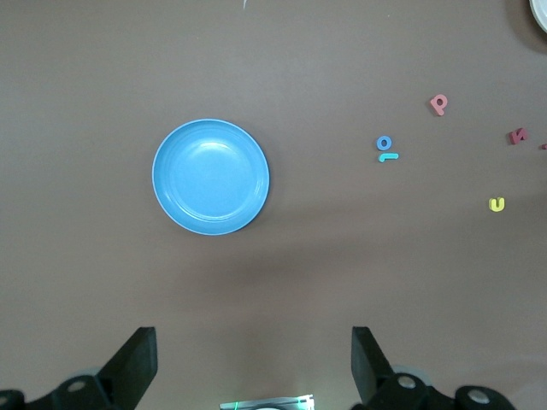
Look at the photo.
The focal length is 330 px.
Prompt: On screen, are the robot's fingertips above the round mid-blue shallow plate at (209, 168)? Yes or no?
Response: no

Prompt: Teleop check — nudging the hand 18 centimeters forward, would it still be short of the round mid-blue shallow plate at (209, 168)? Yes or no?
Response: yes

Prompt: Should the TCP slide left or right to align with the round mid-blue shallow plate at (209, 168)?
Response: left

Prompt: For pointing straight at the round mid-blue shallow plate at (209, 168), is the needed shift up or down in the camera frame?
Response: up

